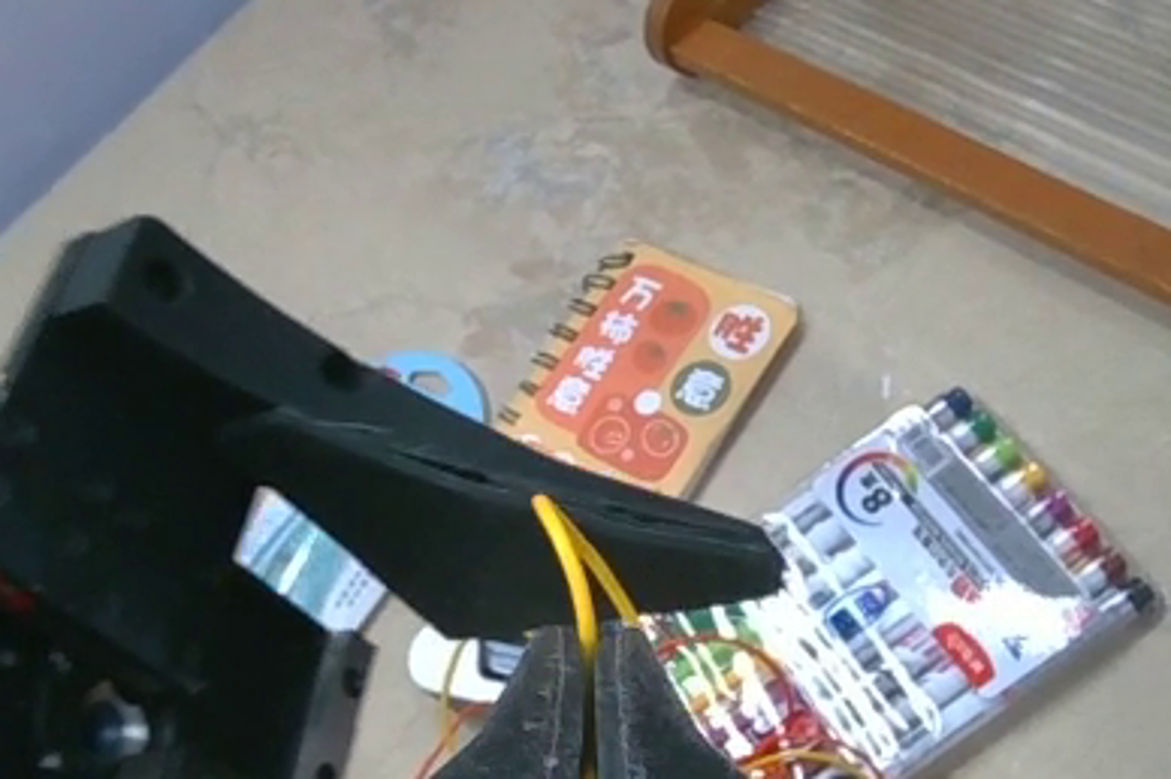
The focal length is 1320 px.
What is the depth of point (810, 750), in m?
0.392
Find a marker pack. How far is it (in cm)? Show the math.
Location: (967, 584)
Edge pixels: (803, 487), (980, 732)
Span in the image = √((980 − 803)² + (732 − 487)²) = 302 px
Actual span ≈ 9.7 cm
Depth = focal length × actual span ÷ span in the image = 1320 × 9.7 ÷ 302 = 42.4 cm
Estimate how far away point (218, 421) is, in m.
0.212
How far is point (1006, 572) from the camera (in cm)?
39.1
